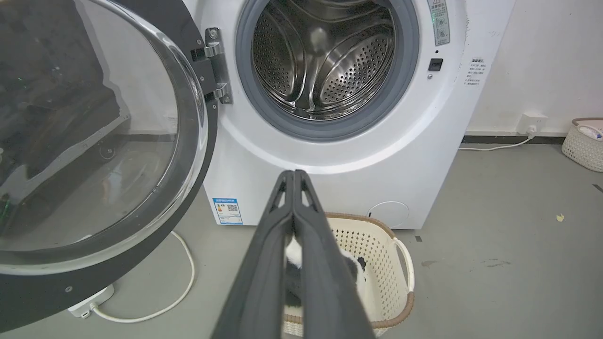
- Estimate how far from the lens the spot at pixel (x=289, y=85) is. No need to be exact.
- approximately 19 in
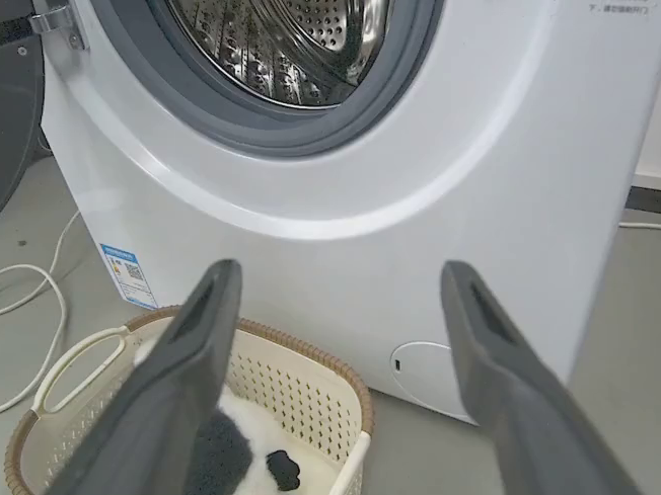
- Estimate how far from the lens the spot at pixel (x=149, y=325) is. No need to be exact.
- approximately 21 in
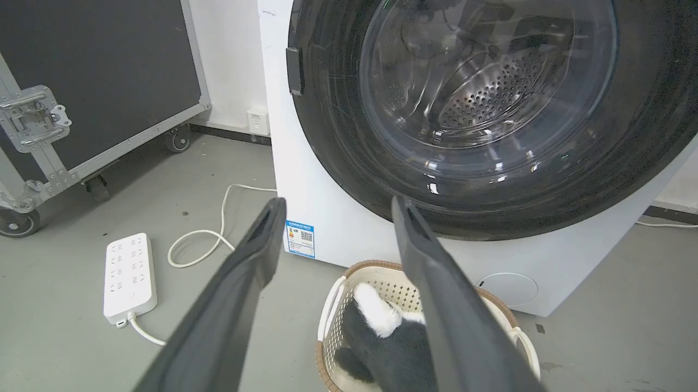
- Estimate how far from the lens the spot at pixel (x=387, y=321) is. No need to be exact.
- approximately 17 in
